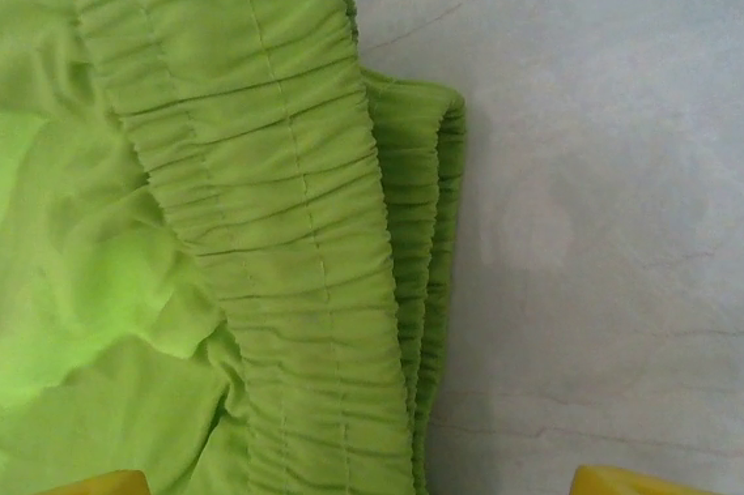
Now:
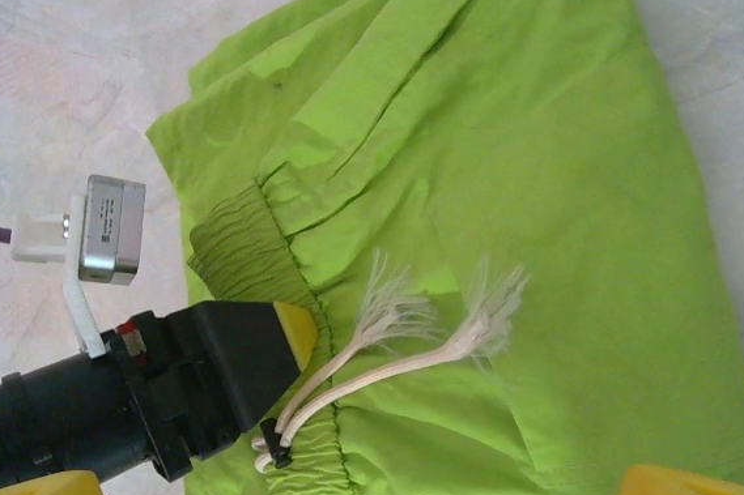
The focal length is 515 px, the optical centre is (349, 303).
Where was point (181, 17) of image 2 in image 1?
out of view
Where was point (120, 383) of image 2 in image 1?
moved
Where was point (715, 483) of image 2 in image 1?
on the gripper
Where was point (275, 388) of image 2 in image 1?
moved
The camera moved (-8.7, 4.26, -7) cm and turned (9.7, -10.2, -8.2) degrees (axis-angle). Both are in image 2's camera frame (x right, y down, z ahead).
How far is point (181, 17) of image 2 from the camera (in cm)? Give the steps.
Same point in image 1: out of view, so can't triangulate
Depth ≈ 39.3 cm
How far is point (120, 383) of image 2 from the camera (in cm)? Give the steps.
Same point in image 1: it moved, so can't triangulate
Depth ≈ 19.8 cm
